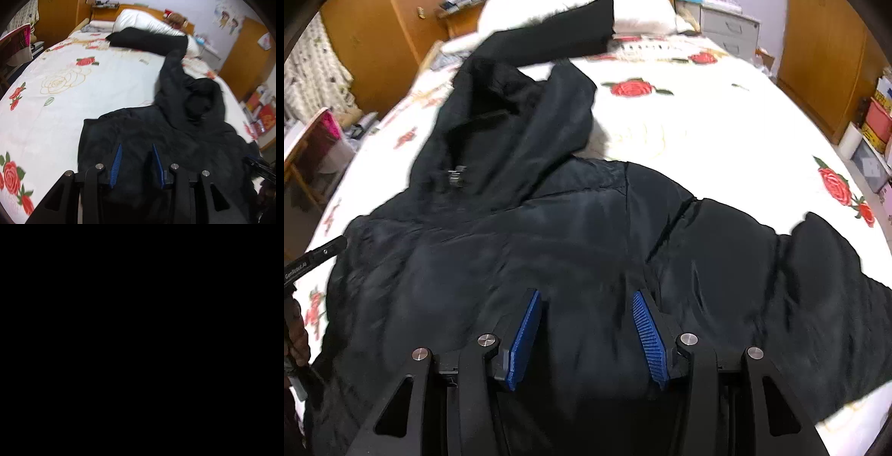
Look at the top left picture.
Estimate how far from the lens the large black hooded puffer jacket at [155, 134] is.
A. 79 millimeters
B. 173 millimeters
B.
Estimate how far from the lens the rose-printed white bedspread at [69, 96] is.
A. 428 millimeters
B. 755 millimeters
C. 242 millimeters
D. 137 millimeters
C.
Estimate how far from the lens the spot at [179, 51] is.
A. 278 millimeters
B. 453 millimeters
A.
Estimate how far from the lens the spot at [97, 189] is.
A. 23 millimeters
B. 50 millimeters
B.
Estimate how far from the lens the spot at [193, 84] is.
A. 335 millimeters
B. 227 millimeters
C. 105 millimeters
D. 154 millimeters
A.
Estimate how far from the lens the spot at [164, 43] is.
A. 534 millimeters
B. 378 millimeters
A.
